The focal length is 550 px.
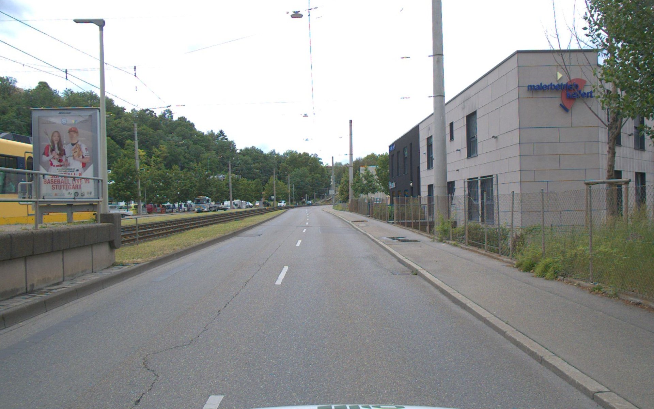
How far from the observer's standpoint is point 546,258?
11.2 m

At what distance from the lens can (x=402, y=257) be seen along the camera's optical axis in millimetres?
15377

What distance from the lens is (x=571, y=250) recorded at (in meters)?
10.5

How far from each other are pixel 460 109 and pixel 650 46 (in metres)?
25.8

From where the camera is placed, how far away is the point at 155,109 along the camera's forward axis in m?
25.0

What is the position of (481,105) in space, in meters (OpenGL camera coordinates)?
(7.77, 4.73, -28.68)

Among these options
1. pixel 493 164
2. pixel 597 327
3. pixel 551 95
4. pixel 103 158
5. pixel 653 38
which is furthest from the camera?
pixel 493 164

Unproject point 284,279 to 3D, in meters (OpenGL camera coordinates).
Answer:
(-0.97, -1.52, -11.18)

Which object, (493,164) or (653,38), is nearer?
(653,38)

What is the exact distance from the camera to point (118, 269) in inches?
440

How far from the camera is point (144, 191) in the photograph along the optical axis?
262 ft

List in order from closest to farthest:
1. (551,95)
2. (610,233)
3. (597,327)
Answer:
(597,327), (610,233), (551,95)

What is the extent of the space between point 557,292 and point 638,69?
354 centimetres

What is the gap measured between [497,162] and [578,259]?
16741 millimetres

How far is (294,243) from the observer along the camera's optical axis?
20.4 m

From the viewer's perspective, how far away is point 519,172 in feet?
77.4

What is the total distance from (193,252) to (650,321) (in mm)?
12628

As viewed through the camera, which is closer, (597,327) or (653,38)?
(597,327)

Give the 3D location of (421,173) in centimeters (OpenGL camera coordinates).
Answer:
(721, 215, -4448)

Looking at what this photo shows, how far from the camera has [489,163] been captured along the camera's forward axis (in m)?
27.6

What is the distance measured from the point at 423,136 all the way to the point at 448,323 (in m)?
37.2

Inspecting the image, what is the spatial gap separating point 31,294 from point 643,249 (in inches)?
363

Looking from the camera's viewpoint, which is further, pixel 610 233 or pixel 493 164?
pixel 493 164
